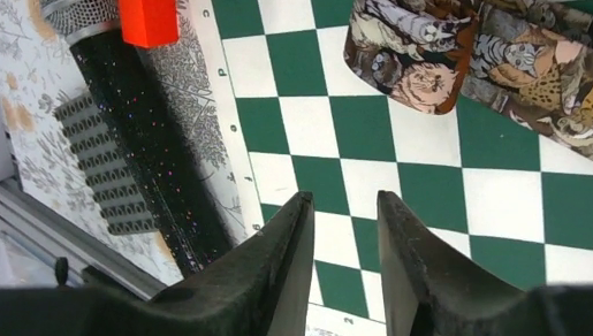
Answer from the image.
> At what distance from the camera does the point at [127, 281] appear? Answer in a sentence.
From the viewpoint of this photo, the point at [127, 281] is 50.7 cm away.
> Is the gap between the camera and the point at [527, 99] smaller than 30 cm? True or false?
true
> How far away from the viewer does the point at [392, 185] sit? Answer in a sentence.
The image puts the point at [392, 185] at a depth of 27.0 cm.
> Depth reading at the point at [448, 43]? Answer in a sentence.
In this image, the depth of the point at [448, 43] is roughly 17.8 cm.
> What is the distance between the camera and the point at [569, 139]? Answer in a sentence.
The range from the camera to the point at [569, 139] is 19.5 cm.
